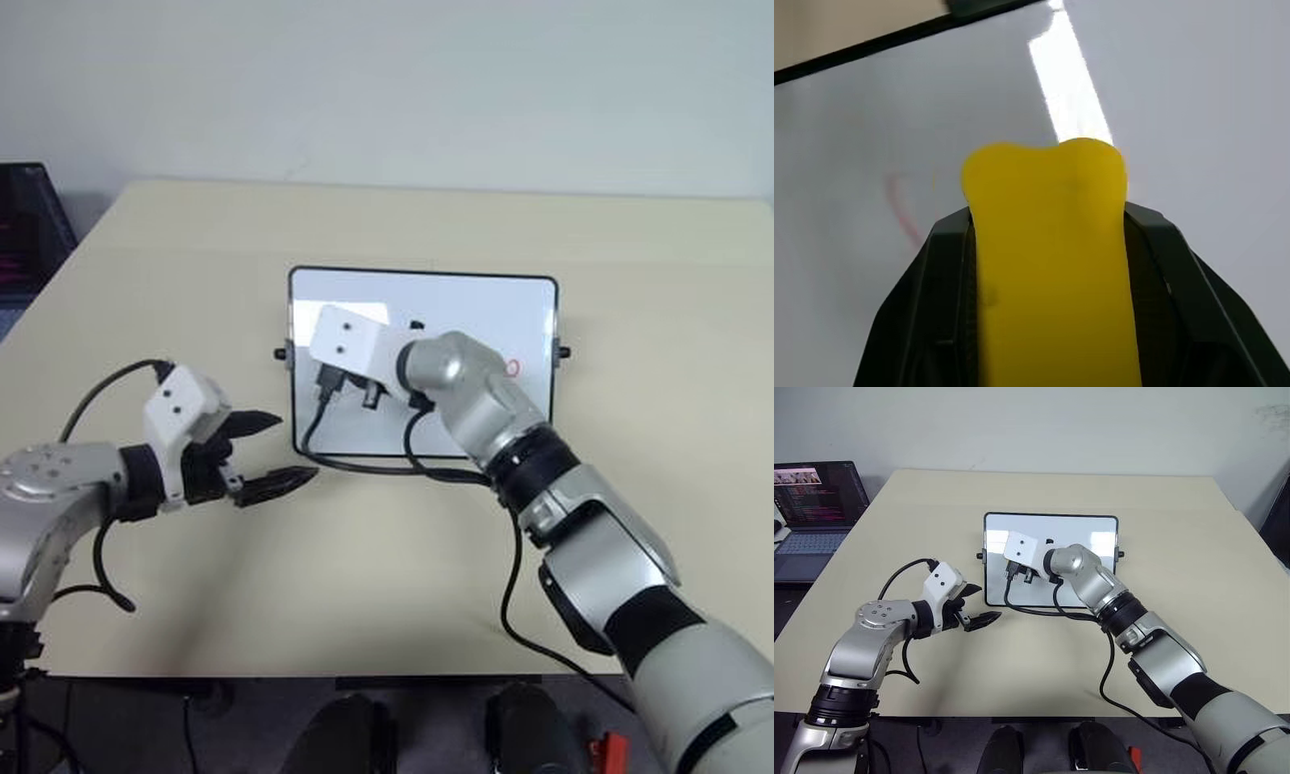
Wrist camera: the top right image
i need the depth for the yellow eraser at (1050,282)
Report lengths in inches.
3.2

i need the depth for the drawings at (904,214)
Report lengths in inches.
4.5

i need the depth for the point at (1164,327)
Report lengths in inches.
2.7

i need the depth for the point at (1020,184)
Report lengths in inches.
3.5

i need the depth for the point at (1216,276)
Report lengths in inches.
2.9

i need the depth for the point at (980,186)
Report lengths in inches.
3.5

